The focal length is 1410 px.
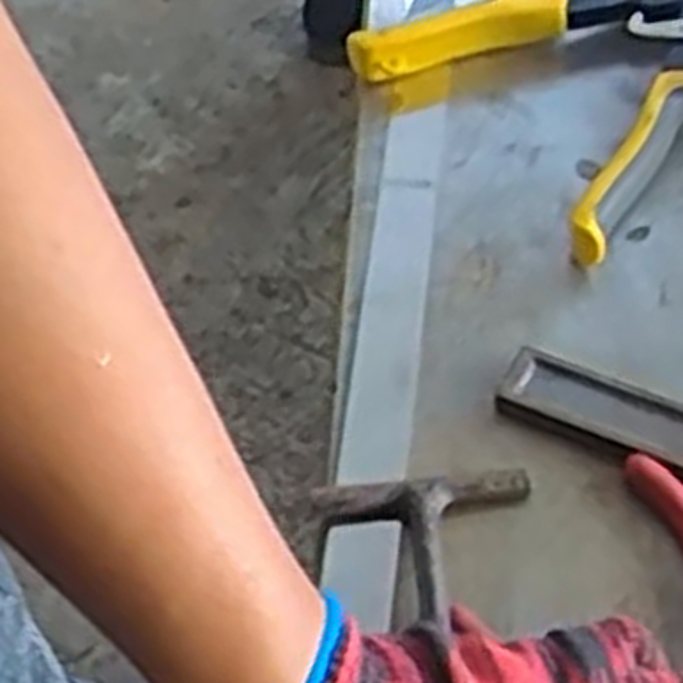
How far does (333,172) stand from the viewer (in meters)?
1.65

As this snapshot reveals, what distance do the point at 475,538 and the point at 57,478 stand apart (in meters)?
0.20

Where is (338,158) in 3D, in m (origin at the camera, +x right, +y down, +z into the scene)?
(-0.002, -0.215, 1.662)

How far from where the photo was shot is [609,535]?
50.0 centimetres

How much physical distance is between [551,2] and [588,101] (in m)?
0.05

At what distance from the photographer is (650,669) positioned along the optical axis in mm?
423

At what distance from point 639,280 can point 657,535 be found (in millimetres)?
124

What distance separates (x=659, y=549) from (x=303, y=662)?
164 mm

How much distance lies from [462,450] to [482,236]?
10.3 cm

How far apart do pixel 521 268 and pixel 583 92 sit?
112 mm

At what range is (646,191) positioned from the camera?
1.983ft

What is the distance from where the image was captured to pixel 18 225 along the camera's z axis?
0.33m

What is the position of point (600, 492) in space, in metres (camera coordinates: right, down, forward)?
(0.095, 0.056, 0.511)

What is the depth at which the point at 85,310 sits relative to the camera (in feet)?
1.13

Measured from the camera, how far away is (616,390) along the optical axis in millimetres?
532

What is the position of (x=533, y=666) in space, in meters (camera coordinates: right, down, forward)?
(0.058, 0.099, 0.425)

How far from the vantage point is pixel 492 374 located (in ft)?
1.78

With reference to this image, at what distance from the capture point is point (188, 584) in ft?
1.20
